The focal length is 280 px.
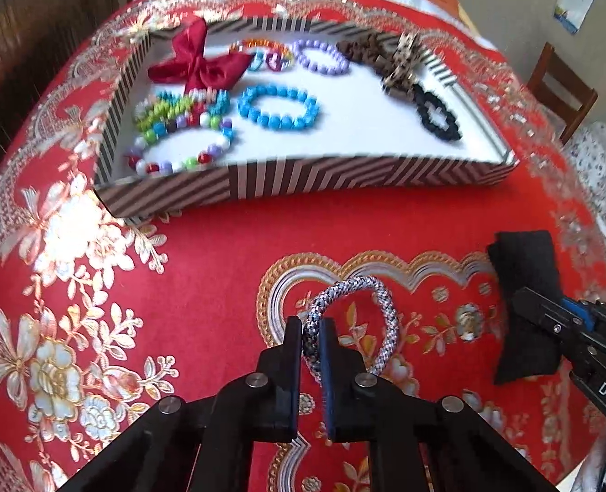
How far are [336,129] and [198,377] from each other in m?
0.201

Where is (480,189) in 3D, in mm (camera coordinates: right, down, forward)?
(166, -56, 224)

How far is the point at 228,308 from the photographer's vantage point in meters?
0.146

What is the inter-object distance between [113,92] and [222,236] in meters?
0.143

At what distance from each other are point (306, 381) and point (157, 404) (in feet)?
0.293

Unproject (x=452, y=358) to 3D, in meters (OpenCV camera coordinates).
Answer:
(0.097, 0.072, 0.154)

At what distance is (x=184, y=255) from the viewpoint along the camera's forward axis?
6.06 inches

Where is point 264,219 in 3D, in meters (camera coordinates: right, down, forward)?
(-0.024, -0.017, 0.172)

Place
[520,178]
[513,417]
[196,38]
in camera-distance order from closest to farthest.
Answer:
[513,417] → [196,38] → [520,178]

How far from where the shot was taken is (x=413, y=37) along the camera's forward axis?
261mm

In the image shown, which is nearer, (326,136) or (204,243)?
(204,243)

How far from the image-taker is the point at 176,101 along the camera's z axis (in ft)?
0.623

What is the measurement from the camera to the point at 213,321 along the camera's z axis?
5.59 inches

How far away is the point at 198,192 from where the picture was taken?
0.493 feet

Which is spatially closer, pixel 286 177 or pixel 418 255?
pixel 286 177

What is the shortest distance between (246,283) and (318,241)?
50 mm

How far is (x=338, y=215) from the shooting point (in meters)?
0.182

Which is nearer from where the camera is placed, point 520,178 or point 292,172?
point 292,172

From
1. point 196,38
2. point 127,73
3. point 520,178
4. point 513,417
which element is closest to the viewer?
point 513,417

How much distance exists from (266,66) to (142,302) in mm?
241

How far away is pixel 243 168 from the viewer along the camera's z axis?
141mm

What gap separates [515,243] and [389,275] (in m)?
0.103

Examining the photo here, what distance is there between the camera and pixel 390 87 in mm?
235
